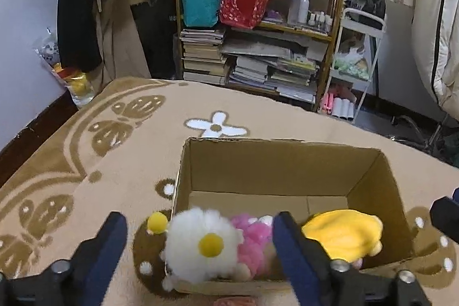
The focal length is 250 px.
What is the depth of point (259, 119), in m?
0.473
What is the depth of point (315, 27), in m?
0.912
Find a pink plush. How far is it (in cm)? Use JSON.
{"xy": [252, 243], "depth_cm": 22.3}
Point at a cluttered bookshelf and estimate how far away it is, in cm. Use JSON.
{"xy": [260, 20], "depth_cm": 92.1}
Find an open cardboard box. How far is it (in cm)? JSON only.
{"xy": [285, 166], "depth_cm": 28.6}
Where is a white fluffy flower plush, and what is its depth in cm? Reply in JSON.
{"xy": [204, 247], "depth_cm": 14.8}
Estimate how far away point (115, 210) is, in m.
0.328
